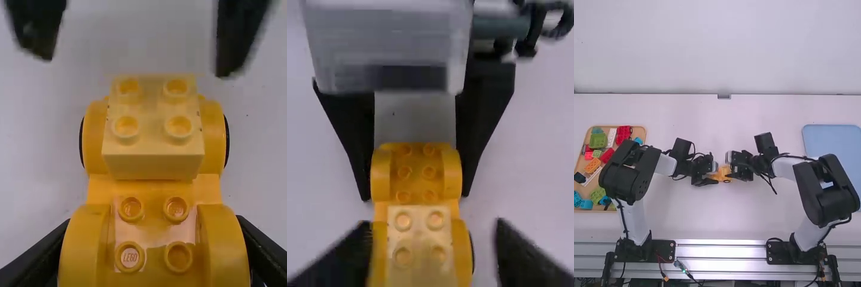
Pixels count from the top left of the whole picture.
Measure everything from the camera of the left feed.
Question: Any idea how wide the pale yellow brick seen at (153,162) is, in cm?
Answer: ~3.1 cm

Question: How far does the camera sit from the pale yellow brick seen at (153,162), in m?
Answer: ~0.075 m

